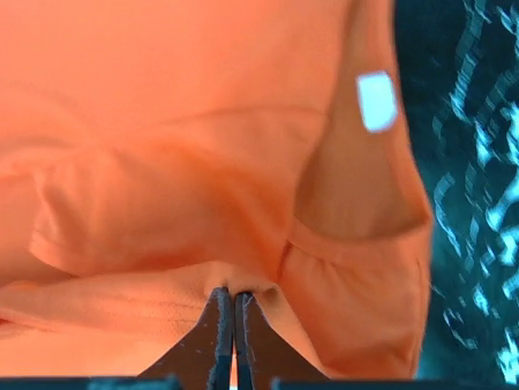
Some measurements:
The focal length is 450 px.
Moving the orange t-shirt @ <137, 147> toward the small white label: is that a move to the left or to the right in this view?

right

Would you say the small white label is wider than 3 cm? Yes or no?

no

